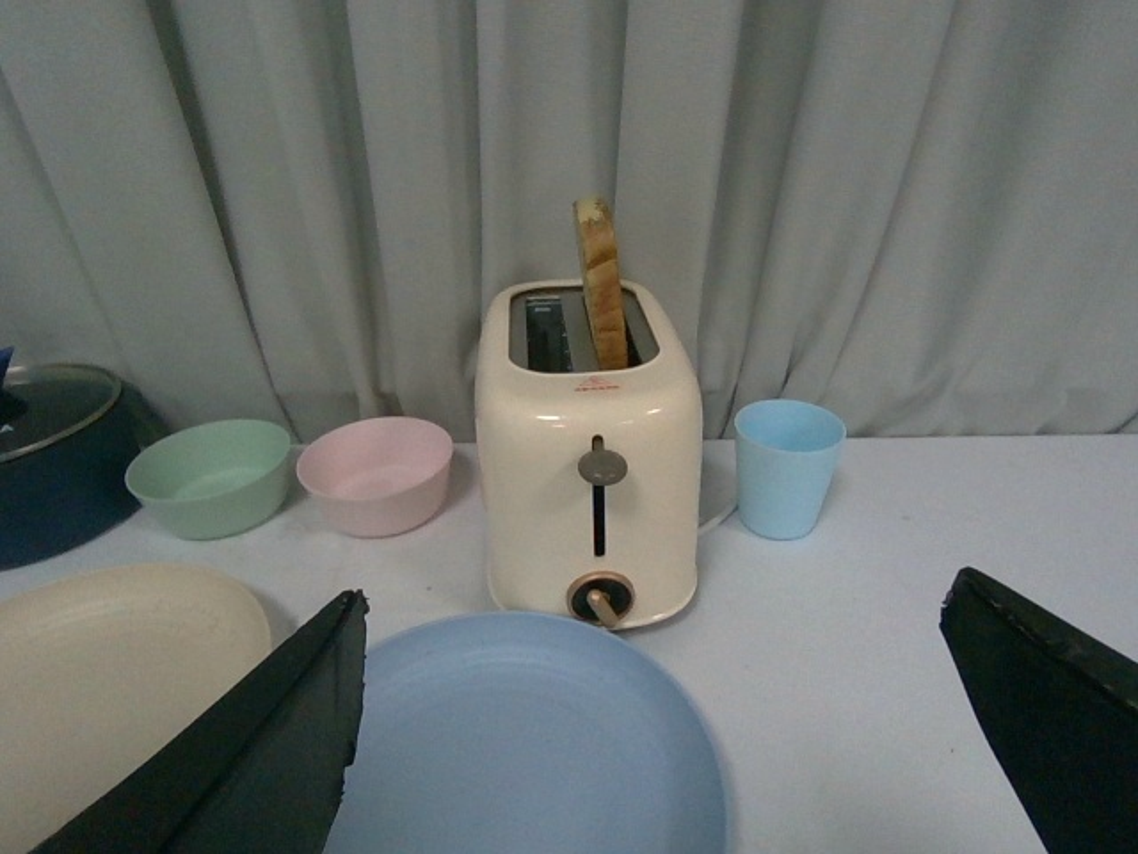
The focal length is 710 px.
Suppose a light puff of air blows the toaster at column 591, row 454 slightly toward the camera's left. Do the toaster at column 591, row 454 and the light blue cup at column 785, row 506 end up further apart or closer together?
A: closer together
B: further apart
B: further apart
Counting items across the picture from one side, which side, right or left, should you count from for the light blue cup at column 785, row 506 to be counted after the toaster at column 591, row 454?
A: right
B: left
B: left
